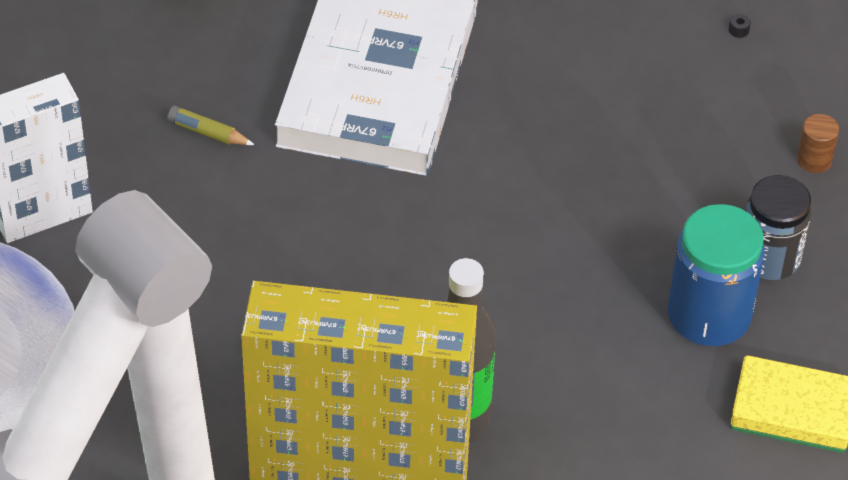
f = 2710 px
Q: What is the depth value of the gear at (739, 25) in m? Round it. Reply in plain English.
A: Looking through the camera, the gear at (739, 25) is about 2.9 meters away.
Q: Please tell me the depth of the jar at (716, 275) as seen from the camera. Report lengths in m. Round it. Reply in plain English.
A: From the lens, the jar at (716, 275) is about 2.5 meters away.
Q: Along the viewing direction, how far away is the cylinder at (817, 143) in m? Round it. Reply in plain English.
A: The depth of the cylinder at (817, 143) is 2.7 meters.
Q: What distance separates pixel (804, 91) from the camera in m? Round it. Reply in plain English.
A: Relative to the camera, pixel (804, 91) sits at a depth of 2.8 meters.
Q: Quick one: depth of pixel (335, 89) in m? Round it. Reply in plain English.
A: The estimated depth of pixel (335, 89) from the camera is 2.8 meters.
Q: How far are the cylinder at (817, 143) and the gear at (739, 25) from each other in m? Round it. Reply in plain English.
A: The 3D distance between the cylinder at (817, 143) and the gear at (739, 25) comes to 0.2 meters.
